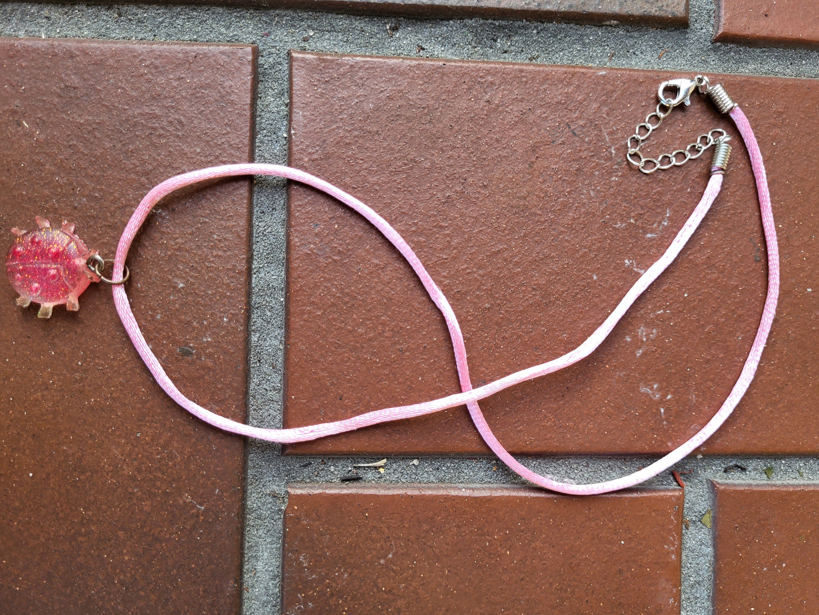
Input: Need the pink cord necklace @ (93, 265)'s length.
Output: around 18.7 centimeters
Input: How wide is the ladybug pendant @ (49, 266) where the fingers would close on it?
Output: around 2.4 centimeters
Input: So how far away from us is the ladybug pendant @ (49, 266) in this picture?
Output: around 15.2 centimeters
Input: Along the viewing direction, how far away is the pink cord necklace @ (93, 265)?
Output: around 15.5 centimeters
